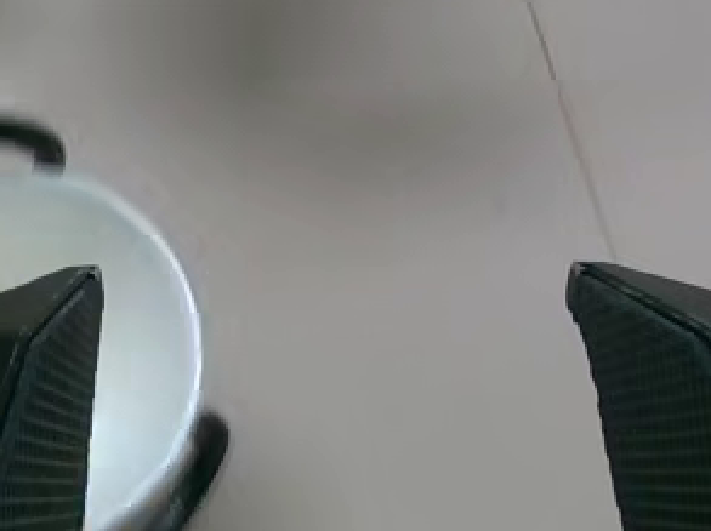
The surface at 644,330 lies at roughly 90 millimetres from the camera.
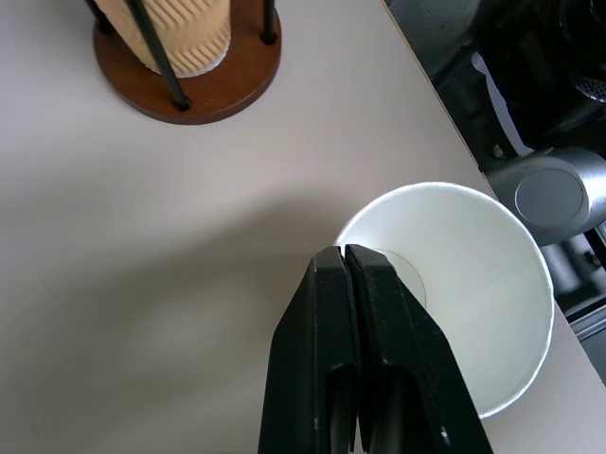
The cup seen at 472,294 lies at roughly 152 millimetres from the camera.
